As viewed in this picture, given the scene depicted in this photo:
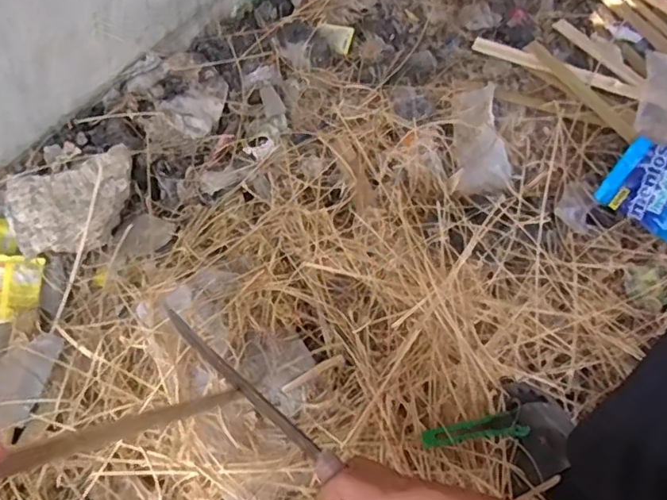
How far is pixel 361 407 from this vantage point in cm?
79.4

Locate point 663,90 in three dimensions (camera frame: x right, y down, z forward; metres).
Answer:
(0.606, -0.294, 1.080)

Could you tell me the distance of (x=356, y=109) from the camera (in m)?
1.121

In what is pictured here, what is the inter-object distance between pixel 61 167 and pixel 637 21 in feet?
3.890

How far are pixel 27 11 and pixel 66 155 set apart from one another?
25.5 cm

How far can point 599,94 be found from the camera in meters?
1.106

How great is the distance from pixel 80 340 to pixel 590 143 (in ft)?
3.124

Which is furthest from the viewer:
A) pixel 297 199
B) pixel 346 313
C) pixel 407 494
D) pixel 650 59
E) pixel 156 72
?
pixel 156 72

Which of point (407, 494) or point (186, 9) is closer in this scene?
point (407, 494)

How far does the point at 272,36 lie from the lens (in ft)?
4.210

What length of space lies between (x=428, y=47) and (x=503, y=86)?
20.1 centimetres

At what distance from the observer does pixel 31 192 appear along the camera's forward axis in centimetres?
100.2

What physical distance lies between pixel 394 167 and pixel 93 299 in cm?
55.8

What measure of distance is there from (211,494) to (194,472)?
0.157 ft

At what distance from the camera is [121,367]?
868 millimetres

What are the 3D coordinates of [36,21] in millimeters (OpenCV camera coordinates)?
(-517, -397, 1019)

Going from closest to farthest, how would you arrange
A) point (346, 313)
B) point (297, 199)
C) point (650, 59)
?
point (346, 313)
point (297, 199)
point (650, 59)

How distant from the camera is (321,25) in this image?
1292 mm

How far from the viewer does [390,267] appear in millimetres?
868

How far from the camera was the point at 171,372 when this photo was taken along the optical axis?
824mm

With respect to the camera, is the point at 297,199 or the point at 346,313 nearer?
the point at 346,313

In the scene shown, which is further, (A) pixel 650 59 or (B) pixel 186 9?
(B) pixel 186 9

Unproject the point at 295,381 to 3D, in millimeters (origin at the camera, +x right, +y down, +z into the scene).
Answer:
(-51, 177, 800)
